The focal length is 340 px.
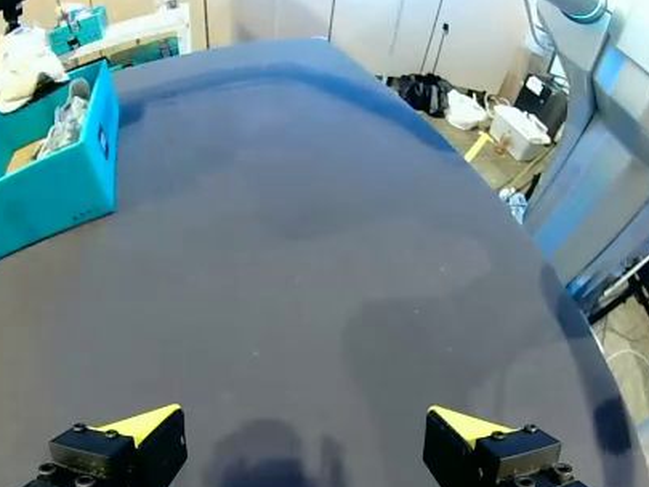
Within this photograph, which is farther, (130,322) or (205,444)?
(130,322)

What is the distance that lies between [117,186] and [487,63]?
9.640 ft

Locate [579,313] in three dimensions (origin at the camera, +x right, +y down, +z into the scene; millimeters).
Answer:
(425, 99, 437)

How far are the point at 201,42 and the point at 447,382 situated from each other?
2389 millimetres

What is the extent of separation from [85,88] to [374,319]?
690 millimetres

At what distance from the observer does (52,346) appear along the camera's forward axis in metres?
0.309

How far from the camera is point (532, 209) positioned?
0.850 m

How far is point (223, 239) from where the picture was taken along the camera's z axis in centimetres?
44.0

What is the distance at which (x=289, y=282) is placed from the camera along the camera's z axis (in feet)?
1.345

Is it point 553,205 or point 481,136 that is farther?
point 481,136

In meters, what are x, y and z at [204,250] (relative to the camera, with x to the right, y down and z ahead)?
(-0.157, 0.007, 0.425)

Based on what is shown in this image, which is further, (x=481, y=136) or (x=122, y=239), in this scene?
(x=481, y=136)

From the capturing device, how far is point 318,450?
0.956ft

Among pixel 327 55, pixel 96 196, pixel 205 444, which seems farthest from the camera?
pixel 327 55

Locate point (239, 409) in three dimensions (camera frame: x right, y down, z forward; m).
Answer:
(-0.086, 0.168, 0.308)

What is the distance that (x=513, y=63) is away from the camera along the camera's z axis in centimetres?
236.6

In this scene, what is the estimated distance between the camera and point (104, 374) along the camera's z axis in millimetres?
304

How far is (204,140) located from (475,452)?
0.618m

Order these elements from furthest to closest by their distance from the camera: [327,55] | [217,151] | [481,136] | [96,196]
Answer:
1. [481,136]
2. [327,55]
3. [217,151]
4. [96,196]

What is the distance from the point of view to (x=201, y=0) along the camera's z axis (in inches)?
65.17

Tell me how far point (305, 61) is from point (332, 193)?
54.9 centimetres

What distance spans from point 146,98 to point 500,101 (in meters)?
2.877

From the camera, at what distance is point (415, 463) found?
290 millimetres
